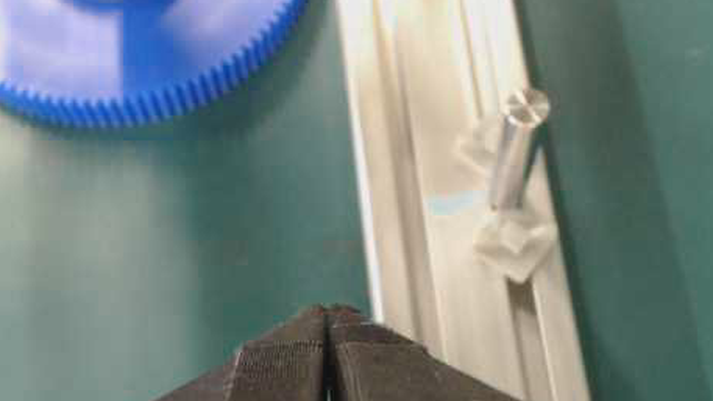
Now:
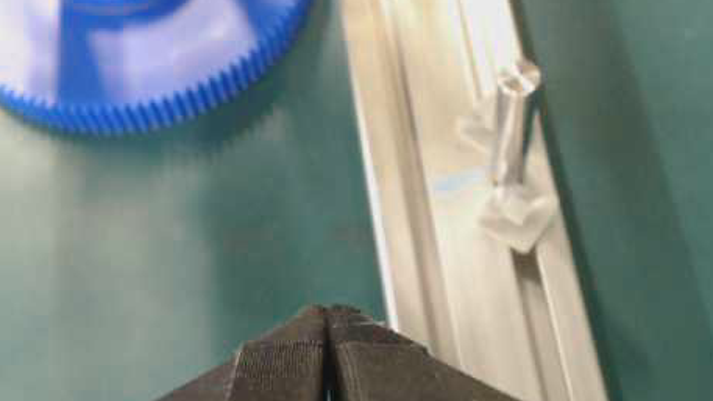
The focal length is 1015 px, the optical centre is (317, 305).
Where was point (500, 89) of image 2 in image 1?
[506, 118]
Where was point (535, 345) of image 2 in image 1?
[527, 378]
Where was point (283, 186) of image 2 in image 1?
[272, 193]
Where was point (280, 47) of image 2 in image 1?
[274, 45]
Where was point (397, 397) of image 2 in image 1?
on the gripper
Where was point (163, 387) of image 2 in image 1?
[139, 400]
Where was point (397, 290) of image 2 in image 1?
[387, 314]
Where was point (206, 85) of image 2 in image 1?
[196, 81]
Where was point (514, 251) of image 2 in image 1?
[509, 280]
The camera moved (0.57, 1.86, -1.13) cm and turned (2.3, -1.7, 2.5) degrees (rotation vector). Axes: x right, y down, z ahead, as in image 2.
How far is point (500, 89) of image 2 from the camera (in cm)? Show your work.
In image 1: (506, 118)
Lens distortion: small
Corrected for the turn = (506, 118) rotated by (-2.3, 1.7, -2.5) degrees = (528, 150)
Disparity in y = 150 - 89 = 61 px
Pixels from centre = 150 - 305 = -155 px
Depth = (focal length × move down - pixels from centre × move ahead) / disparity = (1015 × 1.86 - (-155) × (-1.13)) / 61 = (1887.9 - 175.15) / 61 = 1712.75 / 61 = 28.1 cm
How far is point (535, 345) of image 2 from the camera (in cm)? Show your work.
In image 1: (527, 378)
Lens distortion: small
Corrected for the turn = (527, 378) rotated by (-2.3, 1.7, -2.5) degrees = (563, 410)
Disparity in y = 410 - 345 = 65 px
Pixels from centre = 410 - 305 = 105 px
Depth = (focal length × move down - pixels from centre × move ahead) / disparity = (1015 × 1.86 - 105 × (-1.13)) / 65 = (1887.9 - (-118.65)) / 65 = 2006.55 / 65 = 30.9 cm
